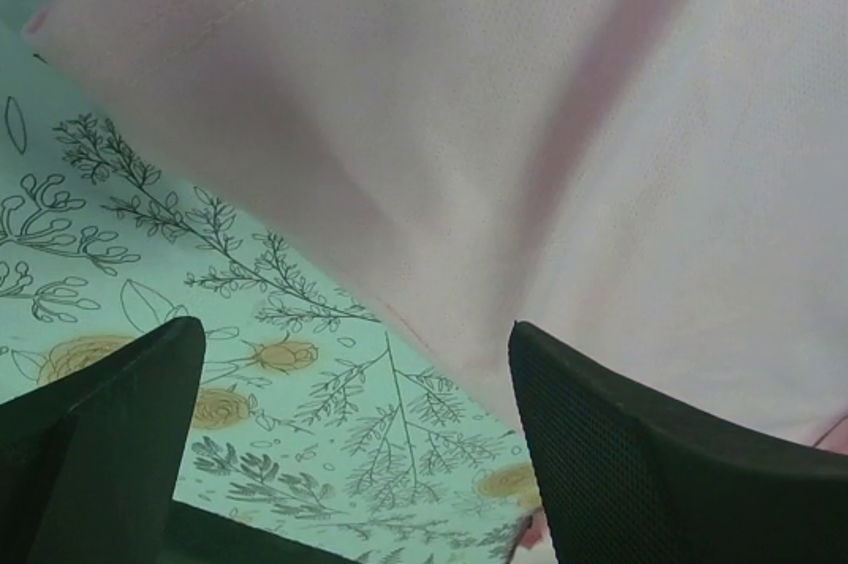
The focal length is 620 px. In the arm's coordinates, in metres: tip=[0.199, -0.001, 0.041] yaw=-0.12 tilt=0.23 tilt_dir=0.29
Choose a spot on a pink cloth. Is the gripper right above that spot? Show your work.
Pink cloth: pixel (570, 105)
Spot straight below the gripper: (328, 248)
Offset right in the picture ≈ 0.060 m
Offset up in the picture ≈ 0.039 m
Picture right, in the arm's axes = (cos(yaw), sin(yaw)) = (cos(-0.12), sin(-0.12)) = (0.993, -0.120)
Picture up, in the arm's axes = (-sin(yaw), cos(yaw)) = (0.120, 0.993)
Move = offset right × picture right + offset up × picture up = 0.060 × (0.993, -0.120) + 0.039 × (0.120, 0.993) = (0.064, 0.032) m
Target = tip + move = (0.199, -0.001) + (0.064, 0.032) = (0.263, 0.031) m
Distance to move = √(0.064² + 0.032²) = 0.072 m
Lined up (within 0.02 m)? 0.072 ≥ 0.02, so no
